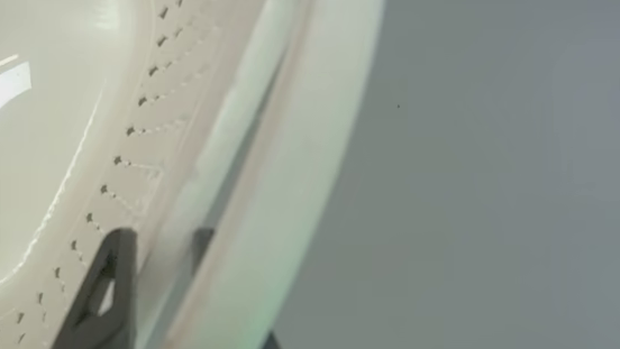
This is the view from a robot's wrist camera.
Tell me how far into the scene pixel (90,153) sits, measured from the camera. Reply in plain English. Pixel (90,153) sits 249 millimetres from the camera.
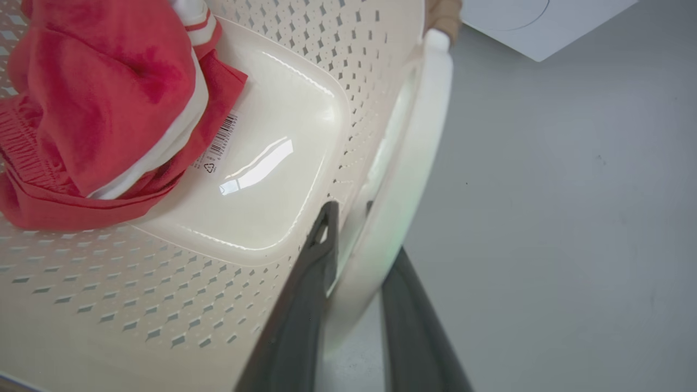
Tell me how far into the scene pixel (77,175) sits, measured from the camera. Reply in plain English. Pixel (77,175) sits 184 millimetres from the camera.
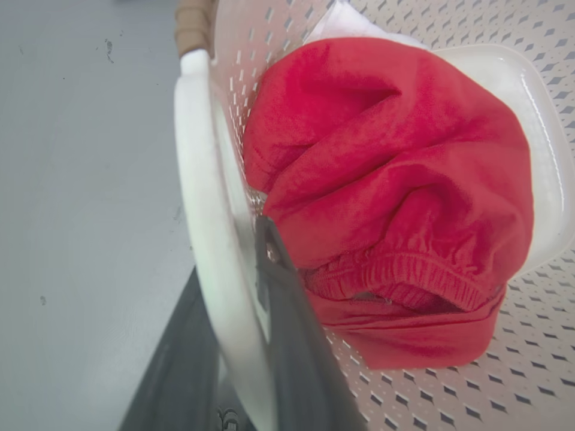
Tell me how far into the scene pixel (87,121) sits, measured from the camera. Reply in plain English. Pixel (87,121) sits 429 millimetres from the camera.
